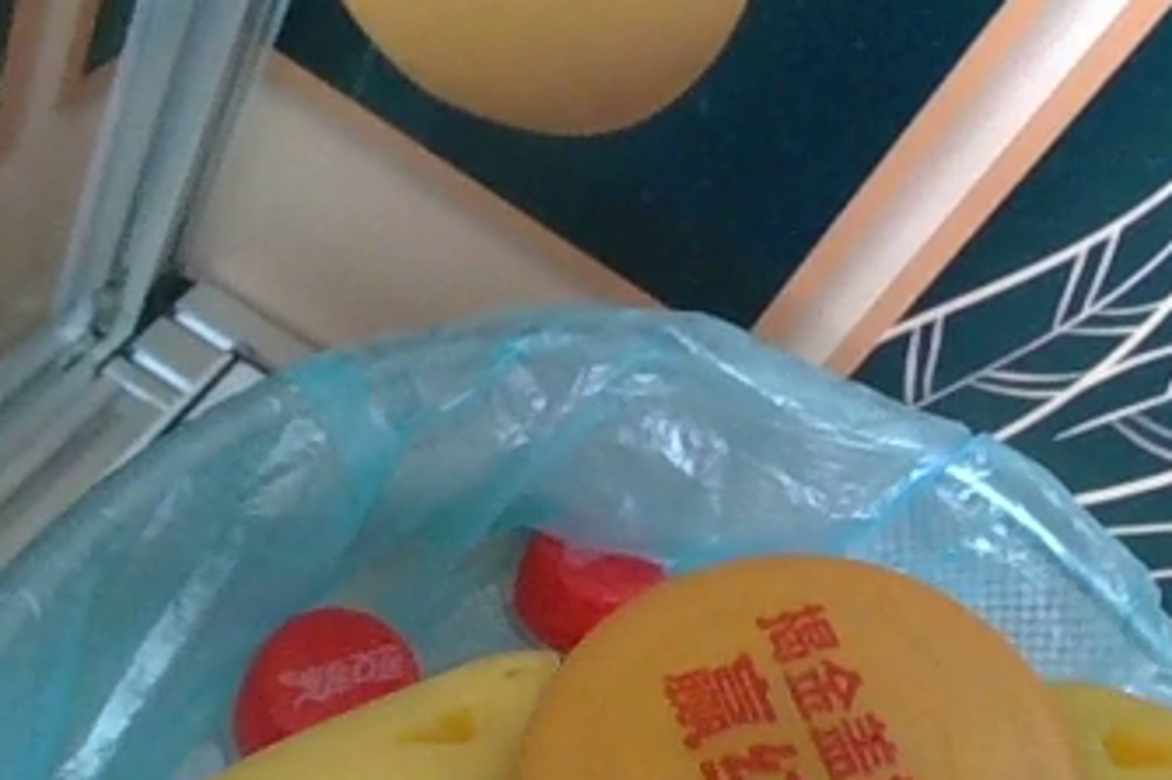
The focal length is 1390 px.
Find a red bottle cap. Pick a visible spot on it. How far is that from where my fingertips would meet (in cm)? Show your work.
Where the fingertips would meet: at (748, 749), depth: about 9.4 cm
Red bottle cap: at (334, 659), depth: about 22.9 cm
Ahead = object depth - fingertip depth = 22.9 - 9.4 = 13.5 cm
Right of the fingertips: about -6.7 cm
Down from the fingertips: about 3.5 cm
Straight-line distance = sqrt(ahead^2 + right^2 + down^2) = sqrt(13.5^2 + (-6.7)^2 + 3.5^2) = 15.5 cm
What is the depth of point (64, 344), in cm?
57.6
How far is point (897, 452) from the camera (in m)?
0.284
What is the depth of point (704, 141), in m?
0.505
